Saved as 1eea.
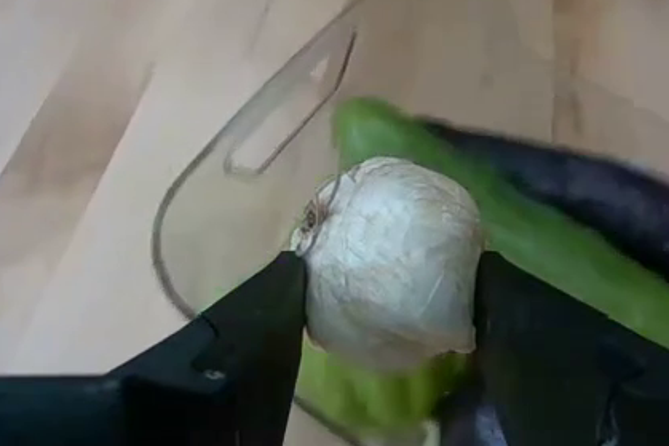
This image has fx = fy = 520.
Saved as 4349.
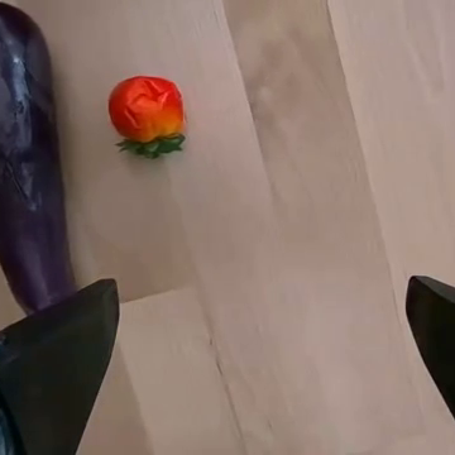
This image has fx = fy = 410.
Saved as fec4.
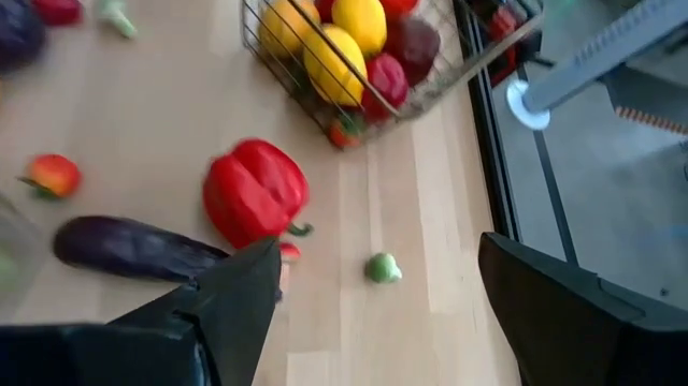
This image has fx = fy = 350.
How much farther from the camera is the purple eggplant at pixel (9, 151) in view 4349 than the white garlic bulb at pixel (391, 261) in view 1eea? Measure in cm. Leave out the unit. 7.7
